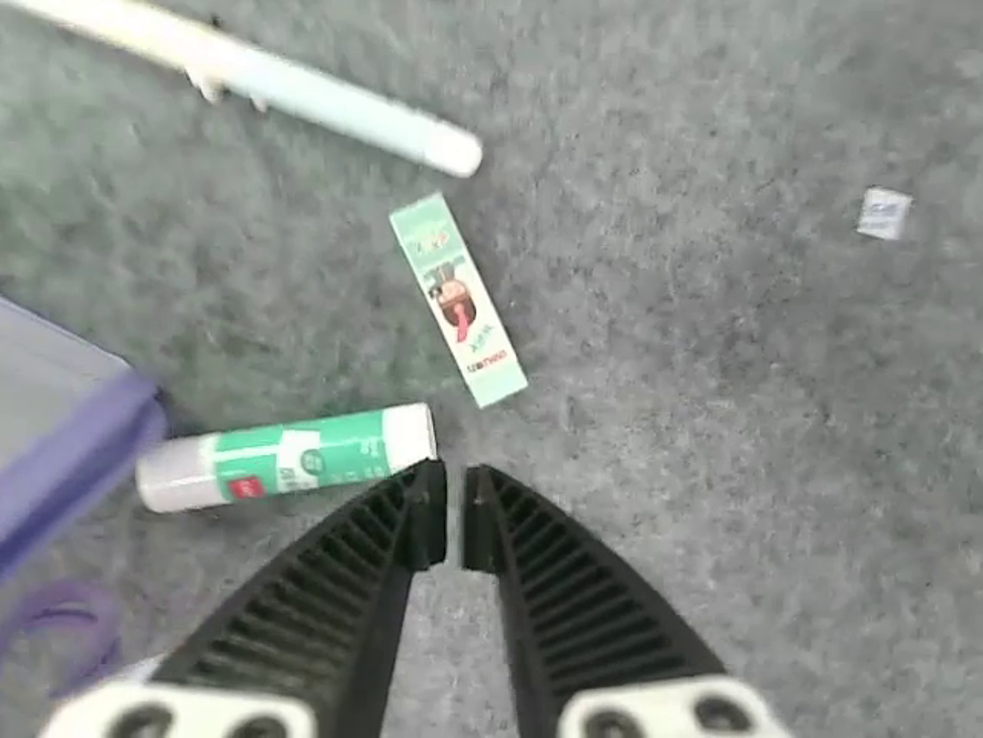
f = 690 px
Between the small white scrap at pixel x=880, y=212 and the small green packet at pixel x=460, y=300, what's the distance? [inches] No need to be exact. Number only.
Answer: 5
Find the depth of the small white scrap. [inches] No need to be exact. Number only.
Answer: 8
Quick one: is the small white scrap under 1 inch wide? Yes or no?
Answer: Yes
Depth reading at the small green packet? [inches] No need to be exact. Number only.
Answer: 8
